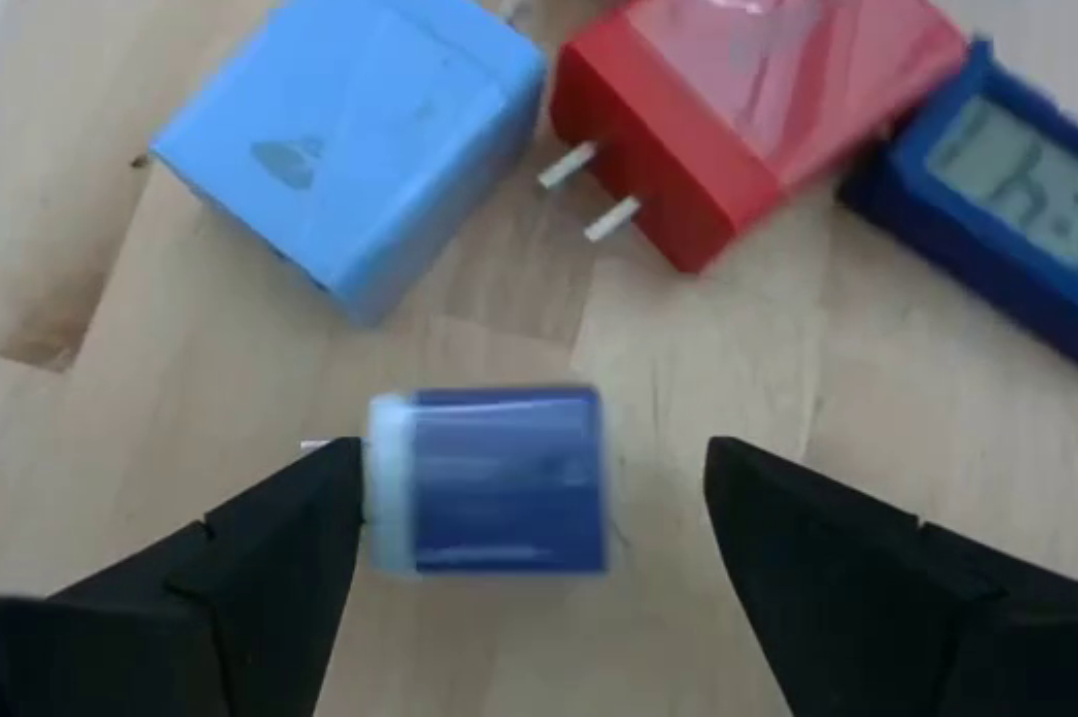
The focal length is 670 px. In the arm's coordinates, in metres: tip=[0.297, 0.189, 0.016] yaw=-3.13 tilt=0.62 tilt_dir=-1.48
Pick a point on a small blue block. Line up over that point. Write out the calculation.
Small blue block: at (487, 481)
Going straight down, the gripper lands at: (533, 462)
Offset right in the picture ≈ -0.007 m
Offset up in the picture ≈ -0.004 m
Picture right, in the arm's axes = (cos(yaw), sin(yaw)) = (cos(-3.13), sin(-3.13)) = (-1.000, -0.012)
Picture up, in the arm's axes = (-sin(yaw), cos(yaw)) = (0.012, -1.000)
Move = offset right × picture right + offset up × picture up = -0.007 × (-1.000, -0.012) + (-0.004) × (0.012, -1.000) = (0.007, 0.004) m
Goal = tip + move = (0.297, 0.189) + (0.007, 0.004) = (0.304, 0.193) m
Distance to move = √(0.007² + 0.004²) = 0.008 m
Lined up before moving (within 0.02 m)? 0.008 < 0.02, so yes
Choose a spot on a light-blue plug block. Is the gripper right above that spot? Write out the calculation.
Light-blue plug block: at (347, 128)
Going straight down, the gripper lands at: (533, 462)
Offset right in the picture ≈ -0.029 m
Offset up in the picture ≈ 0.051 m
Picture right, in the arm's axes = (cos(yaw), sin(yaw)) = (cos(-3.13), sin(-3.13)) = (-1.000, -0.012)
Picture up, in the arm's axes = (-sin(yaw), cos(yaw)) = (0.012, -1.000)
Move = offset right × picture right + offset up × picture up = -0.029 × (-1.000, -0.012) + 0.051 × (0.012, -1.000) = (0.030, -0.051) m
Goal = tip + move = (0.297, 0.189) + (0.030, -0.051) = (0.327, 0.138) m
Distance to move = √(0.030² + (-0.051)²) = 0.059 m
Lined up (within 0.02 m)? 0.059 ≥ 0.02, so no
